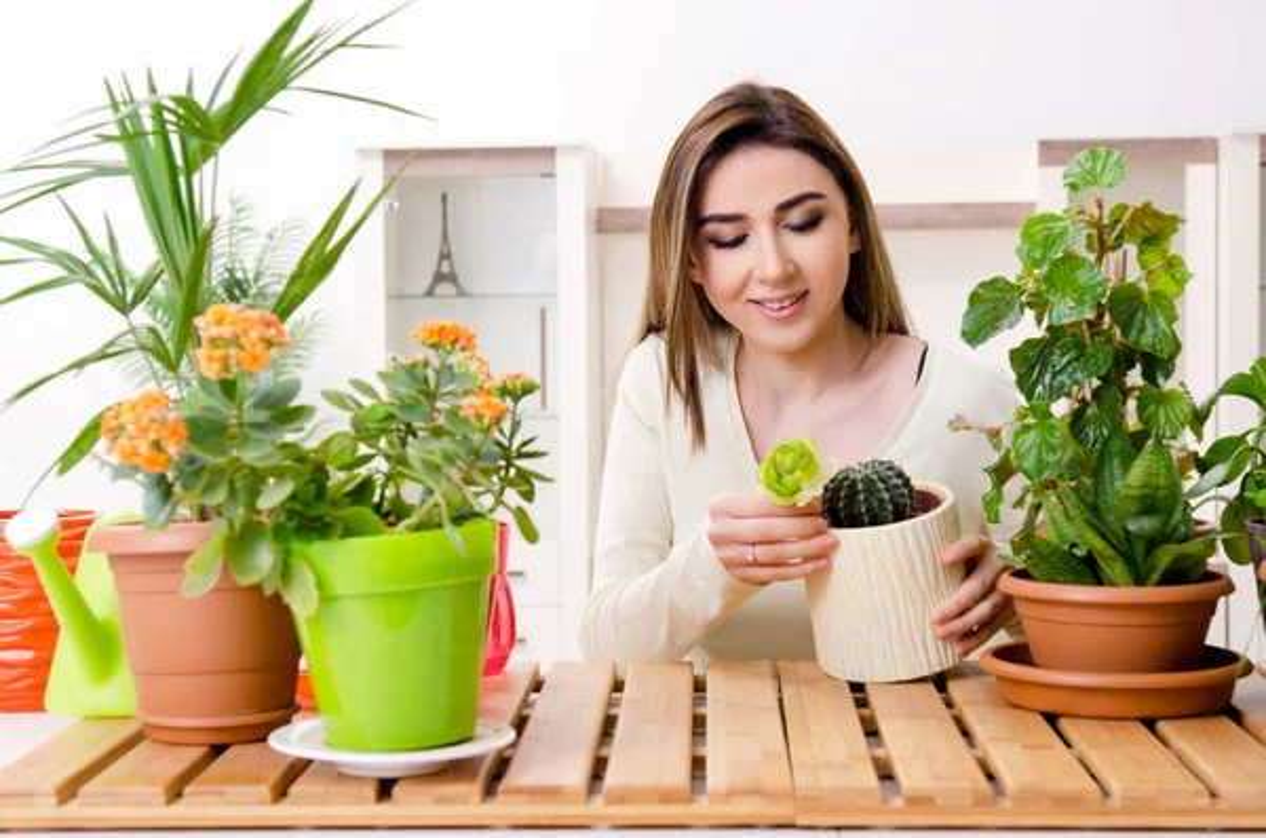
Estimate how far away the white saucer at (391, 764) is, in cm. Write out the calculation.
Edge pixels: (266, 741), (511, 744)
Actual size: about 18.7 cm
Size in pixels = sqrt((511 - 266)^2 + (744 - 741)^2) = 245 px
Focal length: about 1530 px
Distance = focal length * actual size / size in pixels = 1530 * 18.7 / 245 = 116.8 cm
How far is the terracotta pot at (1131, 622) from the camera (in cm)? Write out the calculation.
Edge pixels: (1000, 589), (1234, 589)
Actual size: about 20.4 cm
Size in pixels = 1234 - 1000 = 234 px
Distance = focal length * actual size / size in pixels = 1530 * 20.4 / 234 = 133.4 cm
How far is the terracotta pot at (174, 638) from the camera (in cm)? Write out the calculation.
Edge pixels: (194, 521), (194, 744)
Actual size: about 18.2 cm
Size in pixels = 744 - 521 = 223 px
Distance = focal length * actual size / size in pixels = 1530 * 18.2 / 223 = 124.9 cm
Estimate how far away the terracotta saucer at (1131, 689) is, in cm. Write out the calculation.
Edge pixels: (979, 664), (1251, 671)
Actual size: about 23.6 cm
Size in pixels = sqrt((1251 - 979)^2 + (671 - 664)^2) = 272 px
Distance = focal length * actual size / size in pixels = 1530 * 23.6 / 272 = 132.8 cm
